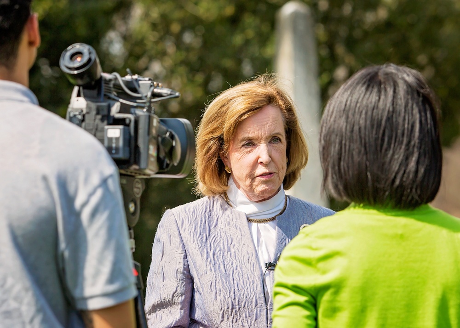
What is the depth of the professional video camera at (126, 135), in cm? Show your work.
Opposite edges: (75, 43), (132, 228)
Real size ≈ 32.9 cm
Apparent size = √((132 − 75)² + (228 − 43)²) = 194 px
Focal length ≈ 1300 px
Depth = focal length × real size / apparent size = 1300 × 32.9 / 194 = 220.5 cm
